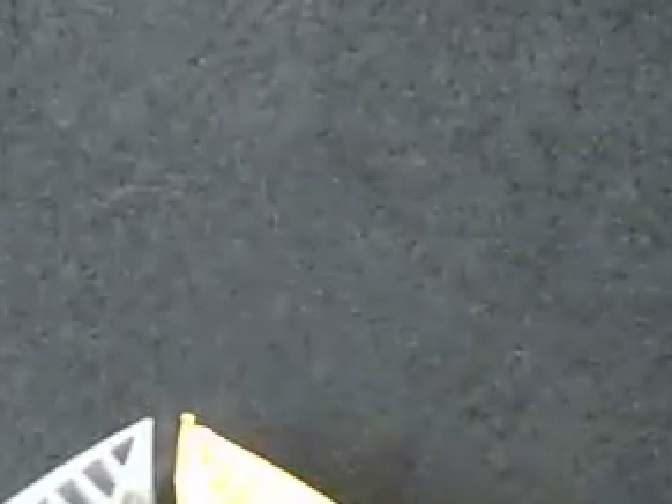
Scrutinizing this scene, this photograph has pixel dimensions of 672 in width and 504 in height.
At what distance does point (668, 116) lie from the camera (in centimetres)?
16.1

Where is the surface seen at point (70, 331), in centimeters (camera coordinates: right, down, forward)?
(-3.7, 1.1, 14.4)

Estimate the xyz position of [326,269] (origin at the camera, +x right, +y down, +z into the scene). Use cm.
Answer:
(-0.1, 0.2, 15.0)

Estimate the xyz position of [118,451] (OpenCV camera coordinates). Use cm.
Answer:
(-2.5, 2.3, 12.0)

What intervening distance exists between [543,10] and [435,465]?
0.069 meters

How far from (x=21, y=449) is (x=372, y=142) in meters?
0.066

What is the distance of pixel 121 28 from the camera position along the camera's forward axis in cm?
15.3

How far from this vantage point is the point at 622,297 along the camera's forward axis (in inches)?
6.09

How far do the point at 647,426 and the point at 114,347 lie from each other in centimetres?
7.5

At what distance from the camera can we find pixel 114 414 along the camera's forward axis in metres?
0.143

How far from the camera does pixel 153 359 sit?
5.69 inches

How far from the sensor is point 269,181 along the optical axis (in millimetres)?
151

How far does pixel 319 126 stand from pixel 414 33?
0.066 ft

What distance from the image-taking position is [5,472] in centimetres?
14.0

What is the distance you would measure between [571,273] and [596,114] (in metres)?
0.024

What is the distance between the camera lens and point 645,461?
15.1 centimetres

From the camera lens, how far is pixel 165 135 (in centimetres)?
15.1
